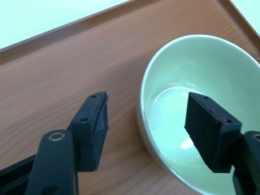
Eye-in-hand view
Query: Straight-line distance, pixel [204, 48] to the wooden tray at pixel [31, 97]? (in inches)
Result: 6.2
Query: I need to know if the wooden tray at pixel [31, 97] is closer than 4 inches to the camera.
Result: no
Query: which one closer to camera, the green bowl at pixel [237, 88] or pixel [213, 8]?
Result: green bowl at pixel [237, 88]
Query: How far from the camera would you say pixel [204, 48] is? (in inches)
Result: 6.0
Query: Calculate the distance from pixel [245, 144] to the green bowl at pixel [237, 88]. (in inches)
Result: 4.7
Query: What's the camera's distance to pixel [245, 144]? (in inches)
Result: 2.6
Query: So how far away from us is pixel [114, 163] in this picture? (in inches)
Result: 6.2
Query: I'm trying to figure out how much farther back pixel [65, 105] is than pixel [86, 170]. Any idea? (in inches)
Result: 3.3
